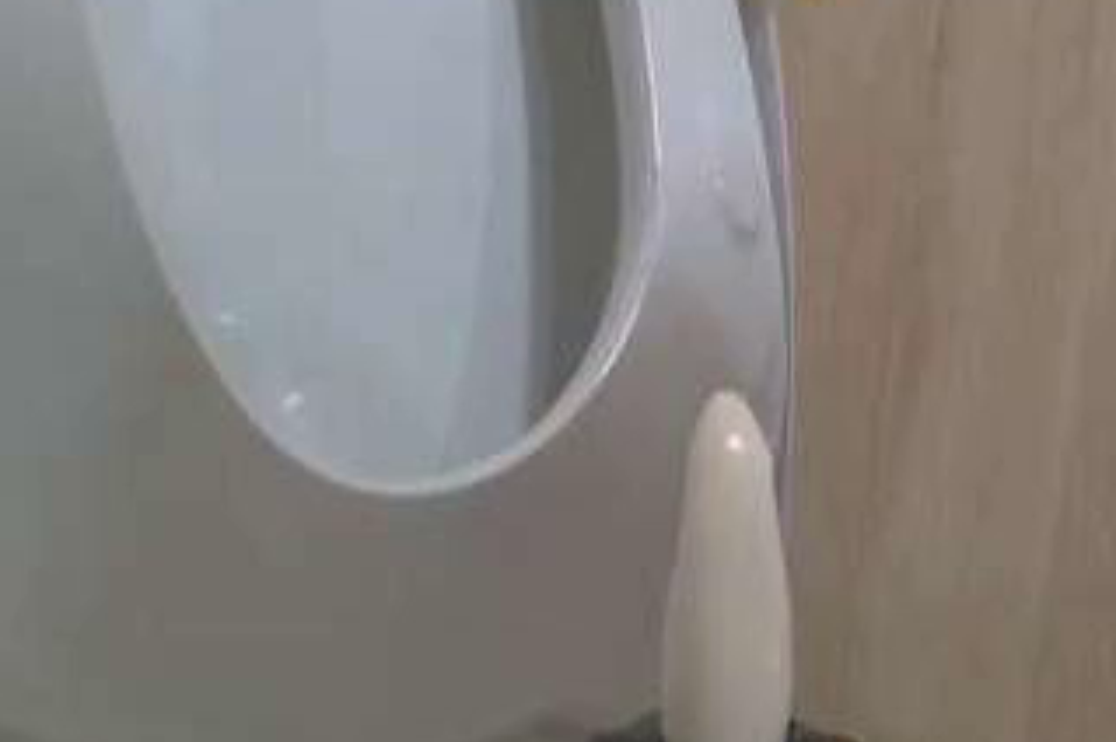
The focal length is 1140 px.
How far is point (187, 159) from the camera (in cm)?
34.2
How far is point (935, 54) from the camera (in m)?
0.818
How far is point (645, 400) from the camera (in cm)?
38.1
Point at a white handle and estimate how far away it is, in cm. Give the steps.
Position in the image: (725, 628)
Edge pixels: (666, 647), (792, 647)
Size in pixels = 792 - 666 = 126 px
Actual size: about 2.1 cm
Distance from the camera = focal length * actual size / size in pixels = 1140 * 2.1 / 126 = 19.0 cm
